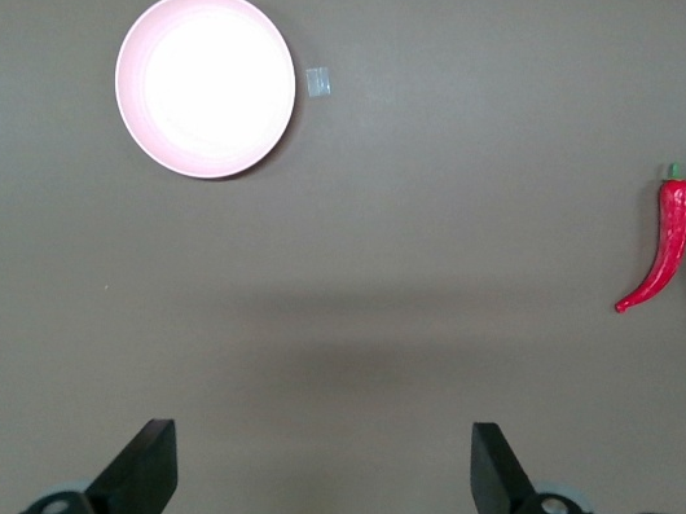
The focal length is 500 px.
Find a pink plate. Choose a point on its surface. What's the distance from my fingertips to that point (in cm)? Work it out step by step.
Where the fingertips would meet: pixel (325, 432), depth ≈ 16.4 cm
Pink plate: pixel (205, 80), depth ≈ 55.8 cm
Ahead = object depth − fingertip depth = 55.8 − 16.4 = 39.4 cm
Right of the fingertips ≈ -15.9 cm
Down from the fingertips ≈ -24.3 cm
Straight-line distance = √(ahead² + right² + down²) = √(39.4² + (-15.9)² + (-24.3)²) = 48.9 cm
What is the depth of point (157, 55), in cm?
55.4
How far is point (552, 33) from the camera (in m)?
0.542
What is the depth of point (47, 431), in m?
0.628
